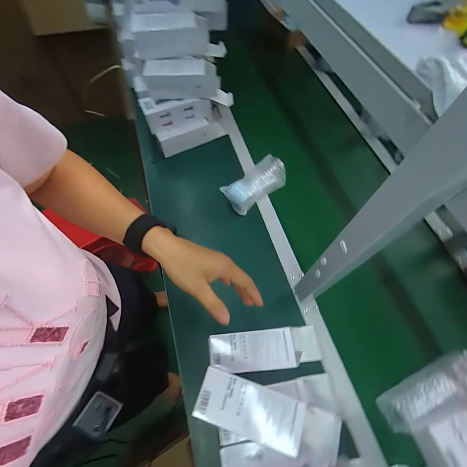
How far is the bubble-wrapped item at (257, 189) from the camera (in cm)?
72.4
